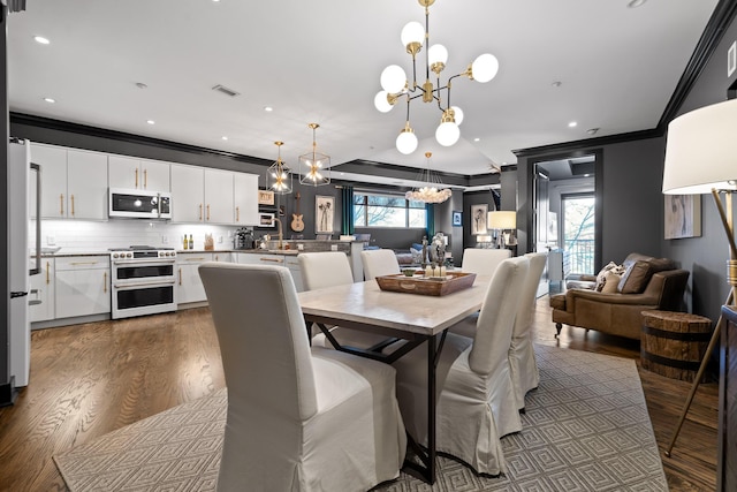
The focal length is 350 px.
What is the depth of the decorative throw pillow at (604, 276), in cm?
413.7
